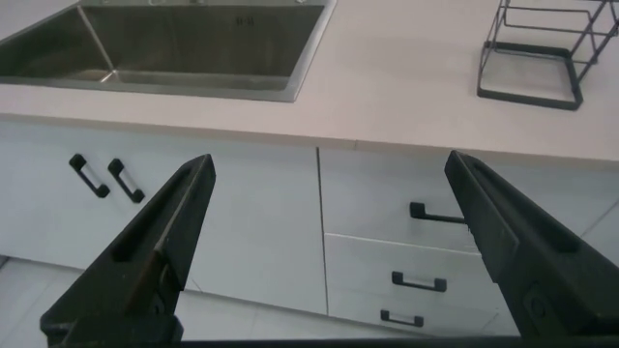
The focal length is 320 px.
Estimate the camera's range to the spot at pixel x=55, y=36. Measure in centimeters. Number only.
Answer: 77.9
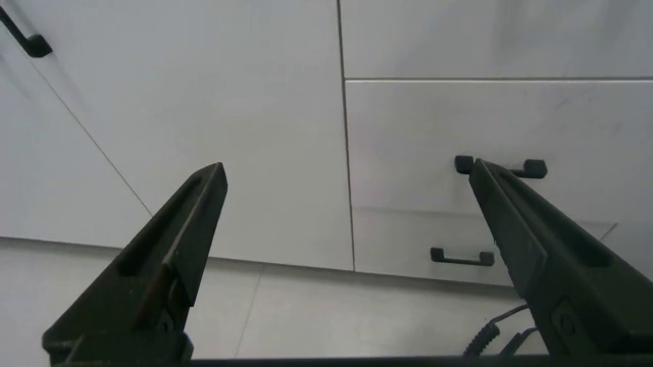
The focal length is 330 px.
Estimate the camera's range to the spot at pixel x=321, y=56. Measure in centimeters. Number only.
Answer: 35.4
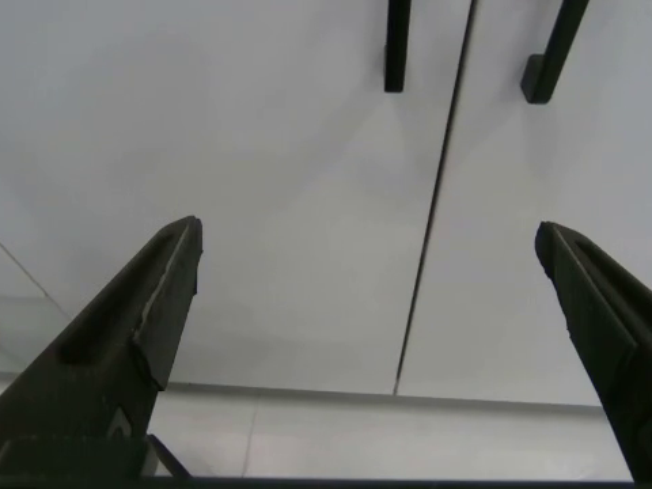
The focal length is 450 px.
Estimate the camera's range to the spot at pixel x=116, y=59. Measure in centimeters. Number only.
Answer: 26.4
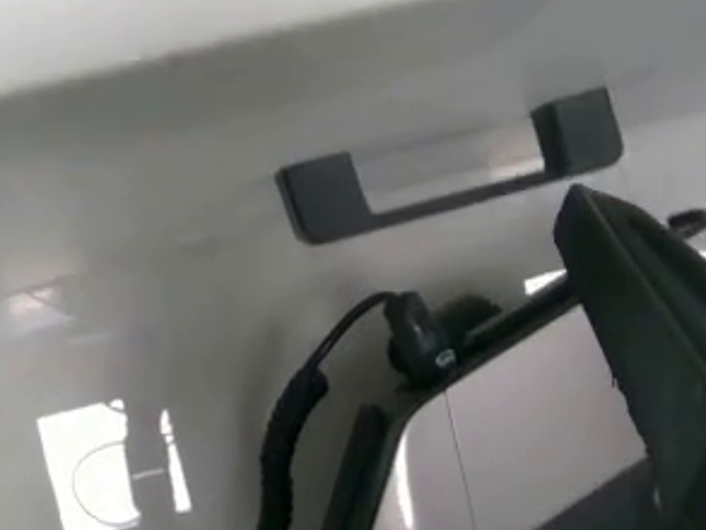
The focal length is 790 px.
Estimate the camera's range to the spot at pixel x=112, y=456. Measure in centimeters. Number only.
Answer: 63.5
